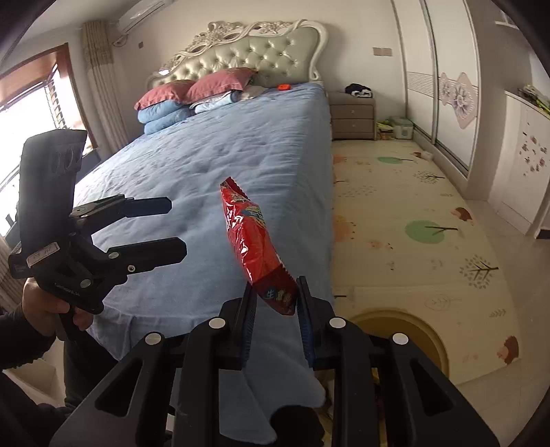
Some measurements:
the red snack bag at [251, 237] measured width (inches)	0.8
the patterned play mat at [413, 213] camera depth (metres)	0.883
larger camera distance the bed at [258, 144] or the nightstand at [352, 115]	nightstand
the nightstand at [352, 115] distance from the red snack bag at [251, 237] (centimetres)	186.0
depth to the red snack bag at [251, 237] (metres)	0.106
